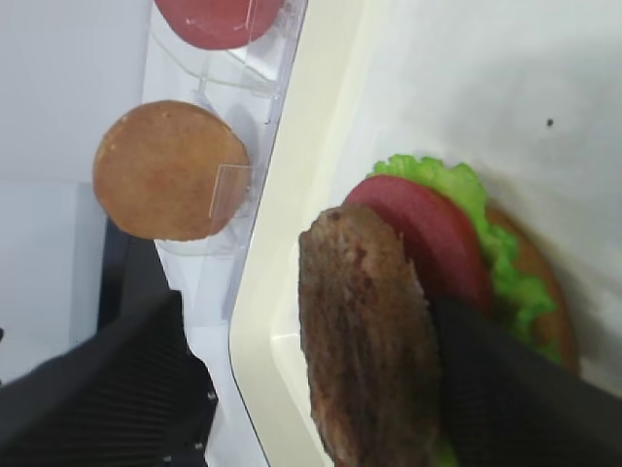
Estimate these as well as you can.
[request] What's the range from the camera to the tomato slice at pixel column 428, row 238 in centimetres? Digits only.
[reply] 13.6
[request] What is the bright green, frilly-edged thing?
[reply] It looks like a leaf of lettuce, possibly a toy one.
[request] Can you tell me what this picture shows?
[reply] A close-up from a gripper's camera shows its dark fingers by a brown patty-like piece, with red slices, a frilly green leaf and a round tan disc around a pale tray.
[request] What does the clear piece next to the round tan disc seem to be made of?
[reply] It seems to be made of transparent plastic.
